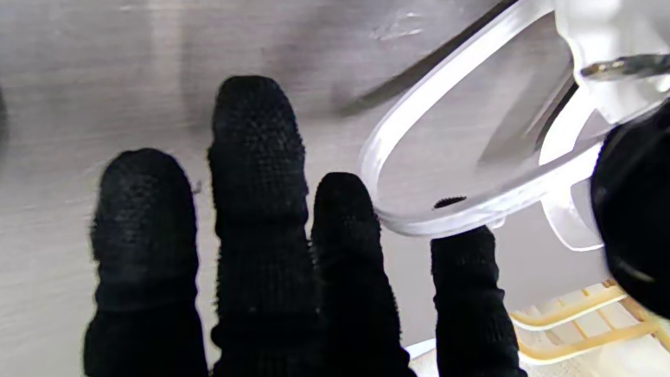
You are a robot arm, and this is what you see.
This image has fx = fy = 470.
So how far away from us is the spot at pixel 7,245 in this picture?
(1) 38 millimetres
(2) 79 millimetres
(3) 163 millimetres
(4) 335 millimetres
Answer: 3
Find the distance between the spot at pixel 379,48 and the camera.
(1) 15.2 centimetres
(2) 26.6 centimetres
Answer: 1
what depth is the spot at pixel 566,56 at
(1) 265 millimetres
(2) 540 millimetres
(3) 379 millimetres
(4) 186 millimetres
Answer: 4
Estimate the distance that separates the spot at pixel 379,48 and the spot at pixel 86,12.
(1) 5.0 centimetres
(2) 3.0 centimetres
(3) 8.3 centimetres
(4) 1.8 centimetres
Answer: 3
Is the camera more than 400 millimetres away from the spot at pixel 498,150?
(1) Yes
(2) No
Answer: 2
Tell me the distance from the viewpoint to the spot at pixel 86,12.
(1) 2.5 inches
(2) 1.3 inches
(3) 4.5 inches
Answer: 3
